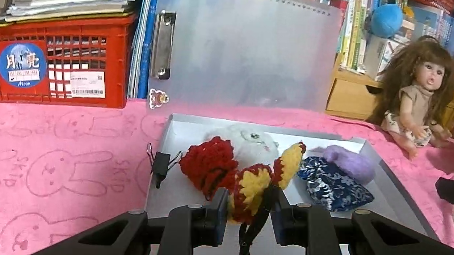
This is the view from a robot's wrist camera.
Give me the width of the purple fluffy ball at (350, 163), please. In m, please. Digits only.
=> 0.028
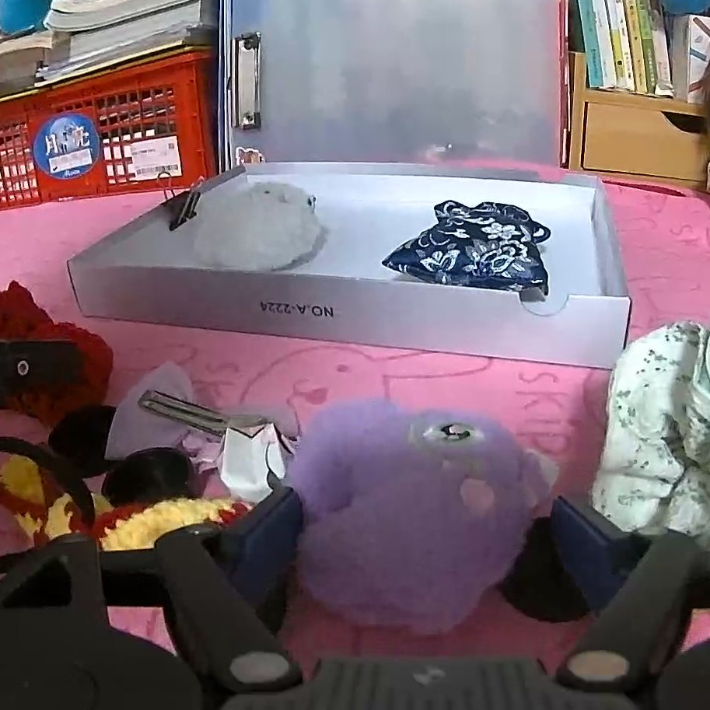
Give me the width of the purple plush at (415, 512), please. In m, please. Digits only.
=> 0.051
